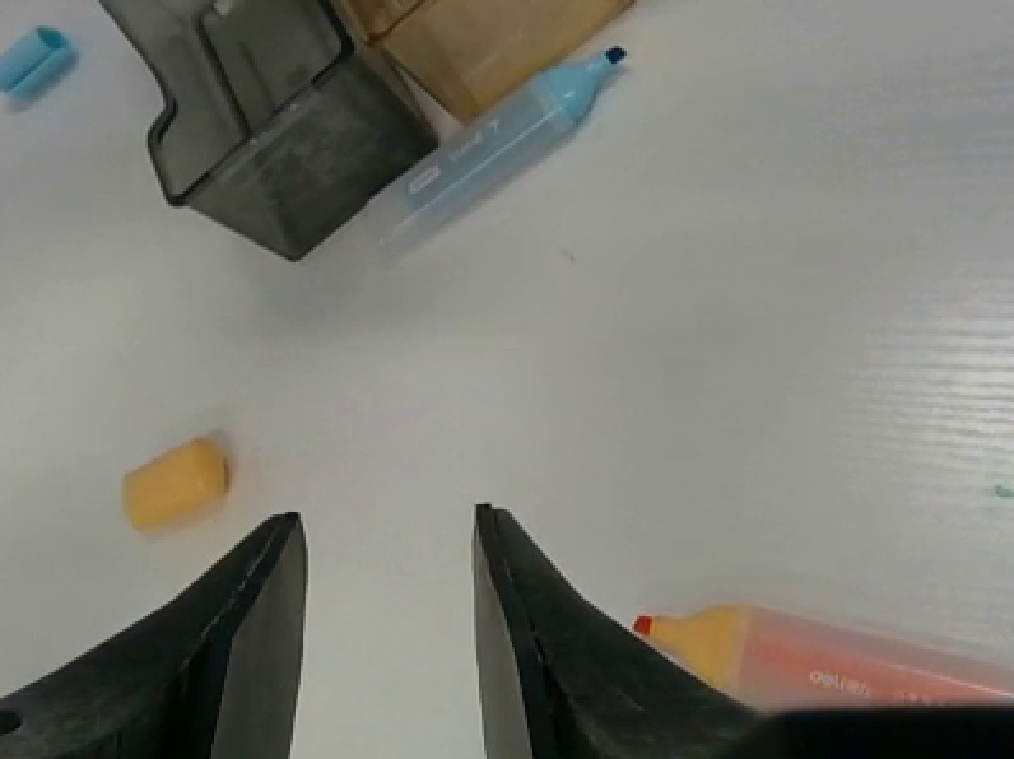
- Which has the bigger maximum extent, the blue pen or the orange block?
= blue pen
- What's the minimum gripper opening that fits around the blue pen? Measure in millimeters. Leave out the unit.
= 22
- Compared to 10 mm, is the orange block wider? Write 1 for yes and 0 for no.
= 1
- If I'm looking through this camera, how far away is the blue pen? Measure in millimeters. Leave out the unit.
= 332
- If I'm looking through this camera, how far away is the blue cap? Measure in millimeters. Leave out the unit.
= 475
